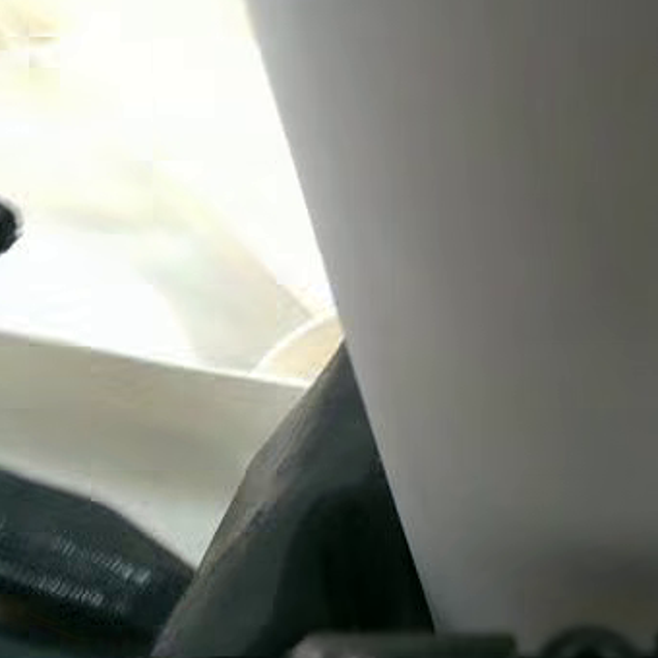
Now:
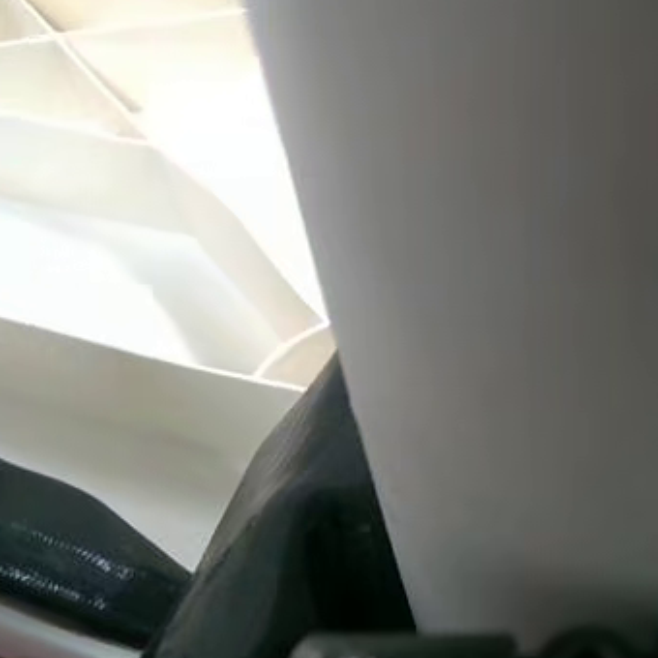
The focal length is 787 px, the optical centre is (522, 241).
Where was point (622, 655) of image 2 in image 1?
on the gripper
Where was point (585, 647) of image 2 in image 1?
on the gripper
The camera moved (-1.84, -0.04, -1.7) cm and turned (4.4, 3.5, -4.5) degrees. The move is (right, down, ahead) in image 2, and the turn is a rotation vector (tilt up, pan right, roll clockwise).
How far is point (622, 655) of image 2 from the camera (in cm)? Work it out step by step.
In image 1: it moves with the camera, so can't triangulate
Estimated depth ≈ 6.0 cm
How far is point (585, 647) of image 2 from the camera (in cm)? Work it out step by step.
In image 1: it moves with the camera, so can't triangulate
Estimated depth ≈ 6.1 cm
